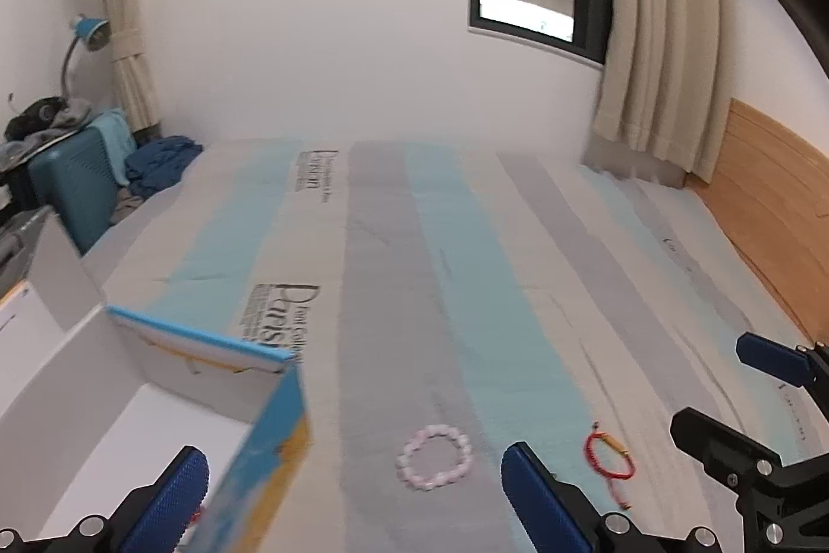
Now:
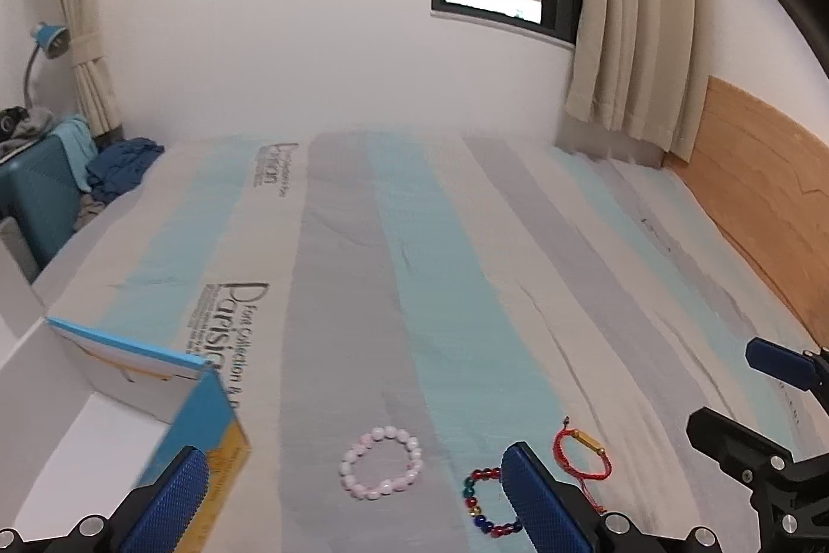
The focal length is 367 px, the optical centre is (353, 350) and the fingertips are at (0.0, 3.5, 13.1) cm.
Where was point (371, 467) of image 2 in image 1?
[425, 461]
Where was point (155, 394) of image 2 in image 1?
[222, 386]
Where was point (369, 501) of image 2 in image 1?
[424, 492]
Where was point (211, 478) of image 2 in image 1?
[277, 468]
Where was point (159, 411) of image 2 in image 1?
[221, 403]
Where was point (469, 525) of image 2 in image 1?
[512, 516]
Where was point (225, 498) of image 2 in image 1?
[287, 488]
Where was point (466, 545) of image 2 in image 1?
[510, 534]
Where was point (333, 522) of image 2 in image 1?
[391, 510]
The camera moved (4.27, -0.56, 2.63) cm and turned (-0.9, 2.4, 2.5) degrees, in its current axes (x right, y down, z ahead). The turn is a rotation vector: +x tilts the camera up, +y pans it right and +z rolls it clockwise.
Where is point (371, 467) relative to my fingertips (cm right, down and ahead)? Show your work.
Match in image 1: (425, 461)
Lens distortion: too large to triangulate
Depth: about 31.0 cm
Right of the camera: about 1.6 cm
Down from the camera: about 10.3 cm
From the fingertips = (right, down, depth) - fingertips = (1.6, 10.3, 31.0) - (0.0, 3.5, 13.1) = (1.6, 6.8, 17.9) cm
Would the fingertips close on that exact spot? no
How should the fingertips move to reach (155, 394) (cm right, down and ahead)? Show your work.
Match in image 1: (222, 386)
Lens distortion: too large to triangulate
Depth: about 28.9 cm
Right of the camera: about -17.5 cm
Down from the camera: about 3.9 cm
From the fingertips = (right, down, depth) - fingertips = (-17.5, 3.9, 28.9) - (0.0, 3.5, 13.1) = (-17.5, 0.4, 15.8) cm
Would the fingertips close on that exact spot? no
